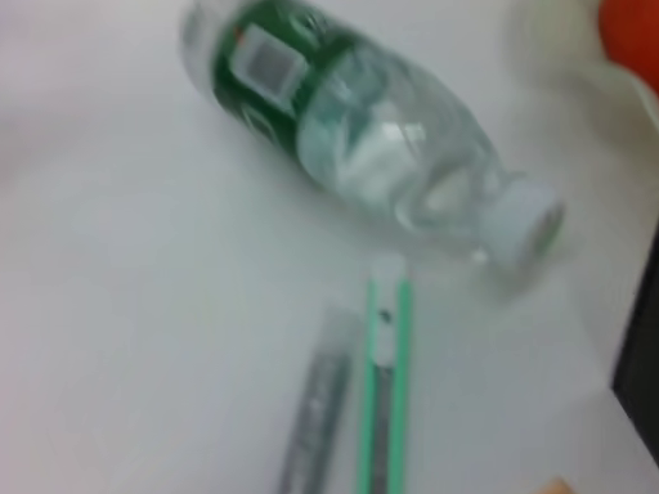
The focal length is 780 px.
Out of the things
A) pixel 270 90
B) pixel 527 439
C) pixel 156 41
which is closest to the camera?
pixel 527 439

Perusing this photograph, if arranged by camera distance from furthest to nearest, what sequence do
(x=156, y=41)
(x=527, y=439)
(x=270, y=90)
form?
(x=156, y=41) > (x=270, y=90) > (x=527, y=439)

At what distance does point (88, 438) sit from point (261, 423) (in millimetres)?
66

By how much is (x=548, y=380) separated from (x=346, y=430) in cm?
7.4

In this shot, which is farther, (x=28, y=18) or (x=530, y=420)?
(x=28, y=18)

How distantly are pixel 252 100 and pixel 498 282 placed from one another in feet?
0.40

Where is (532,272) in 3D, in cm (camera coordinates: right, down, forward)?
(7.9, 1.0, 30.2)

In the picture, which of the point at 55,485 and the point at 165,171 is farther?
the point at 165,171

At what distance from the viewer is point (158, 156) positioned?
364 mm

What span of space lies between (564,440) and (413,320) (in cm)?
6.9

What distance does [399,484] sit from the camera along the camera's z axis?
265 mm

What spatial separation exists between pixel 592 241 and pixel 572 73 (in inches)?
3.51

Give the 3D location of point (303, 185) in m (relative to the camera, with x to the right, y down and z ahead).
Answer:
(-0.012, -0.027, 0.342)

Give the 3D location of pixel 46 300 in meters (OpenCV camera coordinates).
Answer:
(-0.118, 0.022, 0.332)

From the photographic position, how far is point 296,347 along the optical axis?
11.86 inches

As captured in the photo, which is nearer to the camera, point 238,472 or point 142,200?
point 238,472

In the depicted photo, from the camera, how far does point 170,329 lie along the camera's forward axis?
0.32 meters

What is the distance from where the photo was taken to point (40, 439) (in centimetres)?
29.9

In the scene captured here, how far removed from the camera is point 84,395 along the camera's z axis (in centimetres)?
30.6

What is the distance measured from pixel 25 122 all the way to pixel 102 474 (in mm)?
188

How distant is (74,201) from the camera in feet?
1.18

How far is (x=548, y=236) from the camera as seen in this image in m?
0.28

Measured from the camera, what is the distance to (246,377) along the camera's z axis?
0.978 ft
